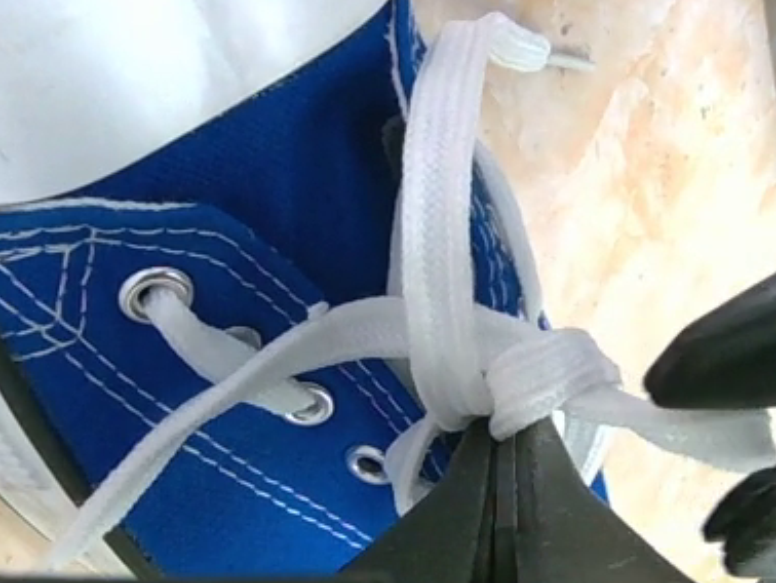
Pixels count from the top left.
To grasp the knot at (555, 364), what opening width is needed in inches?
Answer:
0.4 in
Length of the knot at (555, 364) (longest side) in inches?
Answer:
0.7 in
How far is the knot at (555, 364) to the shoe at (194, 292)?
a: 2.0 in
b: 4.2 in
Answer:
a
